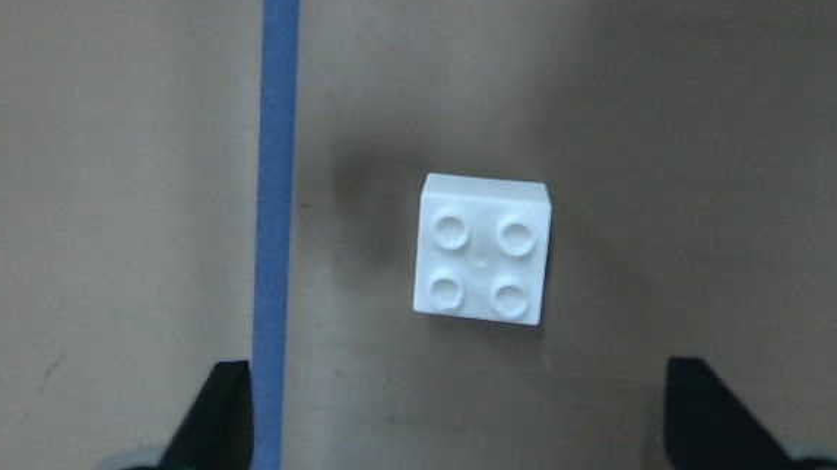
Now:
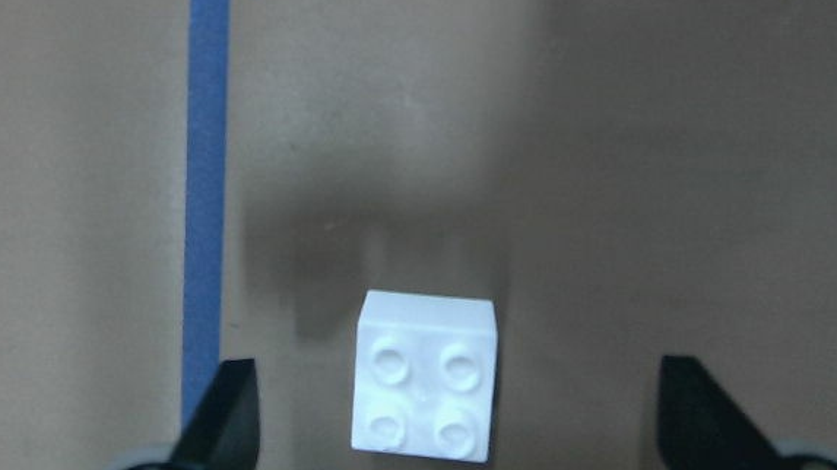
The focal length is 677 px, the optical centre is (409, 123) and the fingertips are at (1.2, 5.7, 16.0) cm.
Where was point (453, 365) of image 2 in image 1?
[510, 231]
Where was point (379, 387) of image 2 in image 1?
[440, 252]
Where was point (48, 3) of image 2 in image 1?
out of view
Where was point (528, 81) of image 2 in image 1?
out of view
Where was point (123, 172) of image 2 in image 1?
[205, 63]
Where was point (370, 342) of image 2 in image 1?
[432, 210]
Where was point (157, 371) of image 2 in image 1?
[233, 248]
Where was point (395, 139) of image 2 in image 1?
[455, 30]
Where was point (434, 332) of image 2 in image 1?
[492, 203]
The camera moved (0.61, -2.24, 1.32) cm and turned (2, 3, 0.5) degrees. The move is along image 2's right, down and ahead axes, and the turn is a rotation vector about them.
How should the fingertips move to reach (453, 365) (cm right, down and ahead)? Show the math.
In image 1: (510, 231)
Lens distortion: small
With the camera's turn undone = (510, 231) rotated by (-2, -3, -0.5) degrees = (476, 254)
Parallax in y = 254 - 365 = -111 px
Pixels from centre = 254 - 123 = 131 px
Depth = (focal length * move down - pixels from centre * move ahead) / parallax = (677 * (-2.24) - 131 * 1.32) / (-111) = (-1516.48 - 172.92) / (-111) = -1689.4 / (-111) = 15.2 cm
Right of the camera = (x - centre x) * depth / focal length = (453 - 409) * 15.2 / 677 = 1.0 cm
Down from the camera = (y - centre y) * depth / focal length = (365 - 123) * 15.2 / 677 = 5.4 cm
From the fingertips = (right, down, depth) - fingertips = (1.0, 5.4, 15.2) - (1.2, 5.7, 16.0) = (-0.2, -0.3, -0.8) cm
Between the fingers? yes
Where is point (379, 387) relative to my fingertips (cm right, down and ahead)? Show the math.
In image 1: (440, 252)
Lens distortion: small
With the camera's turn undone = (440, 252) rotated by (-2, -3, -0.5) degrees = (406, 276)
Parallax in y = 276 - 387 = -111 px
Pixels from centre = 276 - 123 = 153 px
Depth = (focal length * move down - pixels from centre * move ahead) / parallax = (677 * (-2.24) - 153 * 1.32) / (-111) = (-1516.48 - 201.96) / (-111) = -1718.44 / (-111) = 15.5 cm
Right of the camera = (x - centre x) * depth / focal length = (379 - 409) * 15.5 / 677 = -0.7 cm
Down from the camera = (y - centre y) * depth / focal length = (387 - 123) * 15.5 / 677 = 6.0 cm
From the fingertips = (right, down, depth) - fingertips = (-0.7, 6.0, 15.5) - (1.2, 5.7, 16.0) = (-1.9, 0.3, -0.5) cm
Between the fingers? yes
